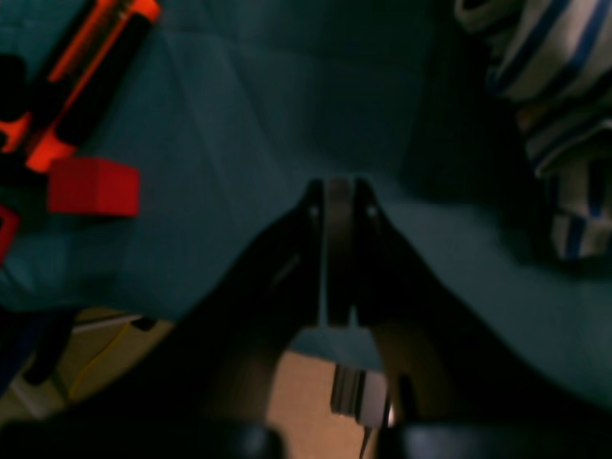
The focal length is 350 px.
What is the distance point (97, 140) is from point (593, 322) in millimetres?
306

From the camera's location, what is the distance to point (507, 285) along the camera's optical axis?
6.88 inches

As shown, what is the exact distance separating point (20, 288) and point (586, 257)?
0.339 meters

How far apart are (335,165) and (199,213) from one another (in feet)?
0.284

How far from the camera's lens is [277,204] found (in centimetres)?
20.5

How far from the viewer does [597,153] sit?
152mm

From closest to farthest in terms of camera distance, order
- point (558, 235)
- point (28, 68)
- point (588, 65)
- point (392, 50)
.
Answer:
point (588, 65)
point (558, 235)
point (392, 50)
point (28, 68)

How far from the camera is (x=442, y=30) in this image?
0.189 meters

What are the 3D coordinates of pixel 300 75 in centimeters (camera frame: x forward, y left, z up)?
(20.6, 0.3, 9.1)

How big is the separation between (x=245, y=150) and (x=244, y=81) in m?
0.042

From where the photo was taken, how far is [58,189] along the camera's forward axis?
0.651 feet

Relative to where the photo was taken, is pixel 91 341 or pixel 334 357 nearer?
pixel 334 357

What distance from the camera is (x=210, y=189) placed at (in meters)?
0.215

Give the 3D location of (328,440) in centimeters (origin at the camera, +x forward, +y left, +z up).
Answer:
(95.3, -6.5, -58.9)

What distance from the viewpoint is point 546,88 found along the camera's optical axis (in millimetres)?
143

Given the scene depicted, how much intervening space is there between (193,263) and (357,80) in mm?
145

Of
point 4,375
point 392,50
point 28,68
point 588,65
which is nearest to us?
point 588,65

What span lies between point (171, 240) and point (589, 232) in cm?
22.8

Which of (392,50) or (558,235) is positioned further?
(392,50)

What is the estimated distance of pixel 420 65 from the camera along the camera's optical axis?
0.627 ft

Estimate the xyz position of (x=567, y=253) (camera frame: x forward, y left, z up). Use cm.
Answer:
(16.2, -13.2, -1.2)

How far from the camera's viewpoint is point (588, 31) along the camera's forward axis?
0.413 ft

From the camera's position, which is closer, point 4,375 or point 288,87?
point 288,87
